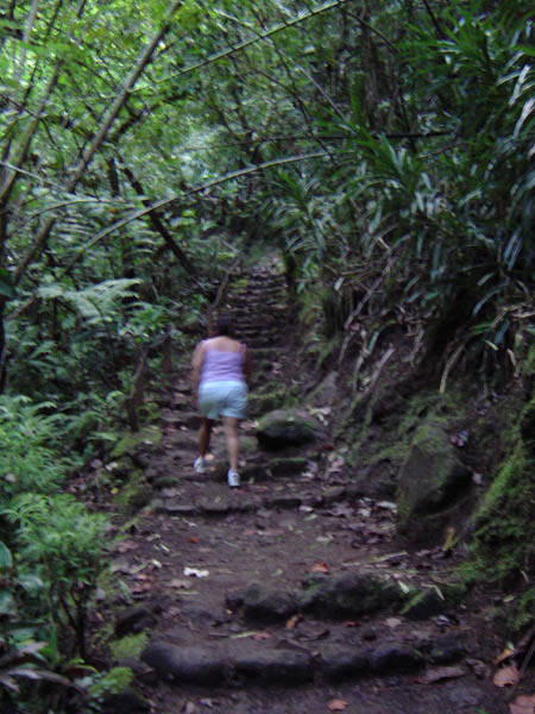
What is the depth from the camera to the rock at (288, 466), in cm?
676.6
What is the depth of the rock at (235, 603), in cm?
394.5
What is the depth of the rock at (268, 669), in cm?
329.1
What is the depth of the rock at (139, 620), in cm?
364.6
